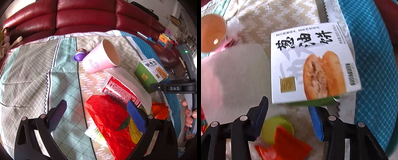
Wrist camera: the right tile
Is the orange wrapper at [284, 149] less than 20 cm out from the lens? yep
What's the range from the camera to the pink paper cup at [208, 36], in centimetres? approx. 11.0 cm
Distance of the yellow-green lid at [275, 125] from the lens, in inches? approx. 6.0 in
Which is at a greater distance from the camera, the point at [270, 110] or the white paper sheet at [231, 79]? the point at [270, 110]
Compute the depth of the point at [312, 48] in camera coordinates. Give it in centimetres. approx. 11.3 cm
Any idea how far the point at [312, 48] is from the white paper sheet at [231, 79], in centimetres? approx. 12.0 cm
